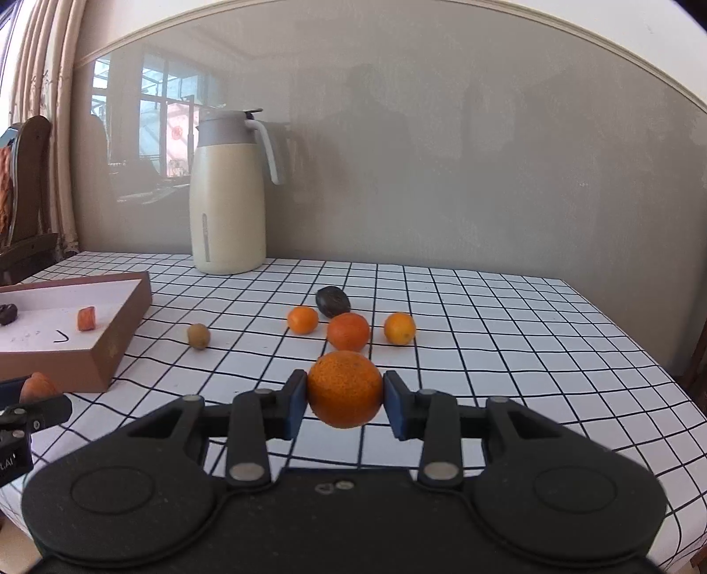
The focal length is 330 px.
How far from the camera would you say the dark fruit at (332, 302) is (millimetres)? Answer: About 385 millimetres
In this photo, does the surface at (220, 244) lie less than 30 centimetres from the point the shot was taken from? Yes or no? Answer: No
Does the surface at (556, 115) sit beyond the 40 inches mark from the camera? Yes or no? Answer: No
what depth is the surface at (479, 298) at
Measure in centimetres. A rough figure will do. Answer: About 46 centimetres
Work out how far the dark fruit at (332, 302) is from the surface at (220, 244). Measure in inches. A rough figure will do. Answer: About 9 inches
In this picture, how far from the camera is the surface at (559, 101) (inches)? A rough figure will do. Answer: About 18 inches
